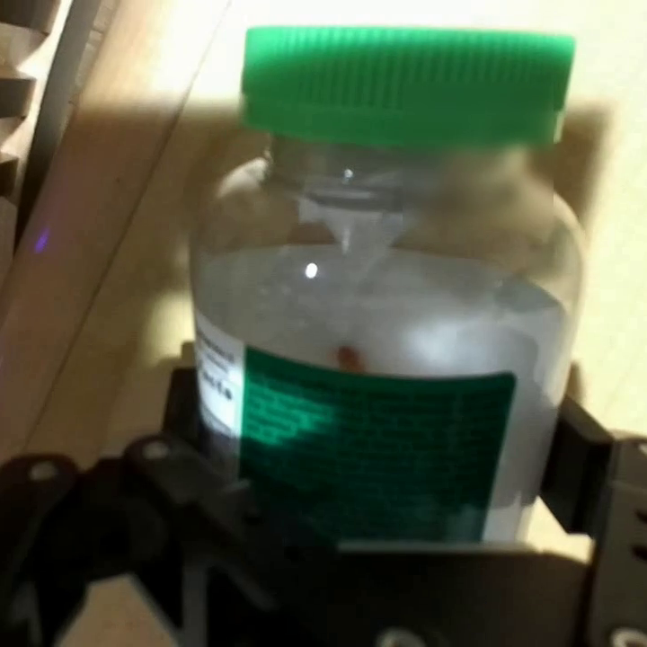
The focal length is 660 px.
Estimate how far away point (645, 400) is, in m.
0.212
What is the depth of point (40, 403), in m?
0.208
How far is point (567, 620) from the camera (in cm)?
8.2
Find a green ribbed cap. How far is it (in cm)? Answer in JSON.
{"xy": [372, 86], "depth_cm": 10.6}
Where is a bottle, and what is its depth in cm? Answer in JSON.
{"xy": [388, 241], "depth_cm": 11.4}
